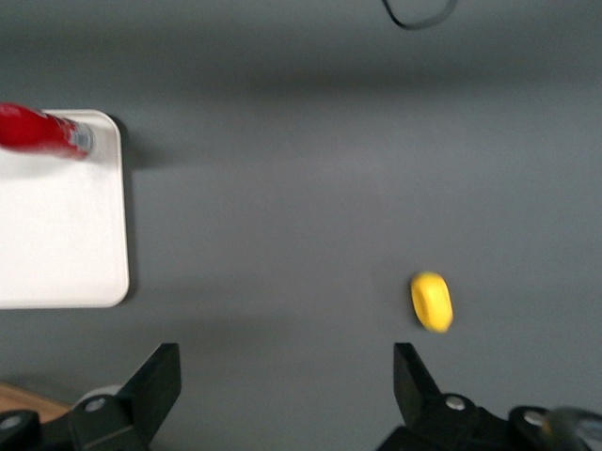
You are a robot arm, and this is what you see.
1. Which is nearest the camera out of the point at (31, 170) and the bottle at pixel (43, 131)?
the bottle at pixel (43, 131)
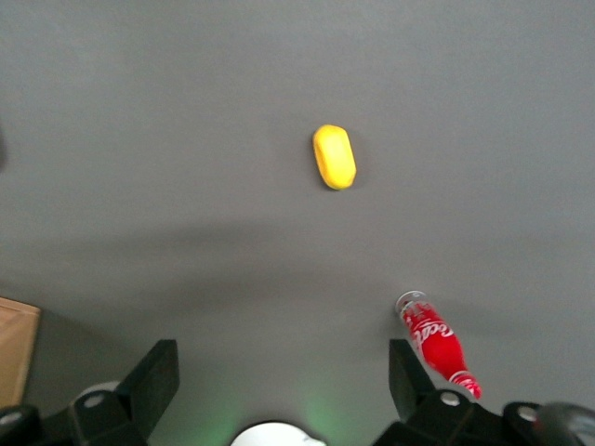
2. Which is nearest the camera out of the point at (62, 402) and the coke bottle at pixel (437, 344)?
the coke bottle at pixel (437, 344)
